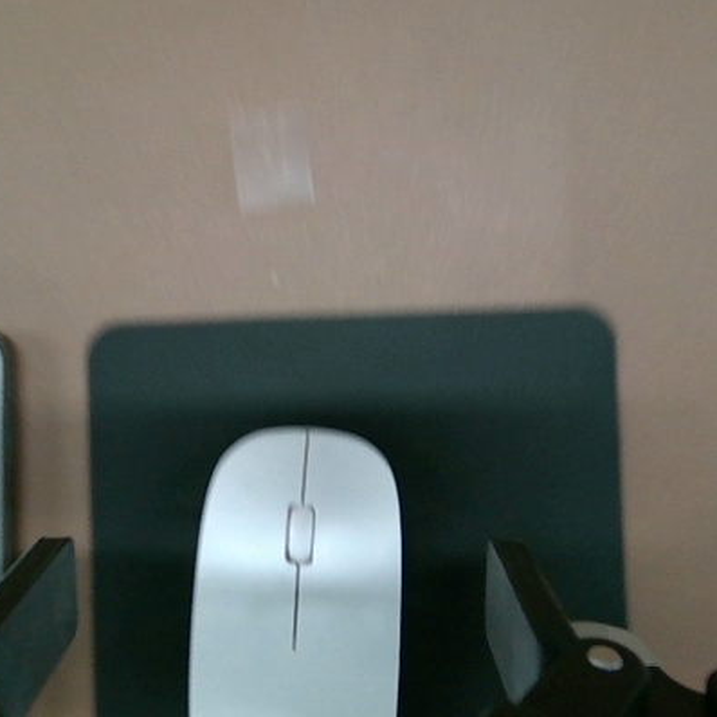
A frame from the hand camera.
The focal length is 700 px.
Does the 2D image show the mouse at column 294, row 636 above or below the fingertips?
The mouse at column 294, row 636 appears below the fingertips in the 2D image.
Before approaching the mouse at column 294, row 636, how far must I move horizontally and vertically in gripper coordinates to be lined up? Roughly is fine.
It's 2 millimetres right and 26 millimetres down.
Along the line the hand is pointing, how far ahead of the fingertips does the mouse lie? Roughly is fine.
Looks like 10 millimetres.
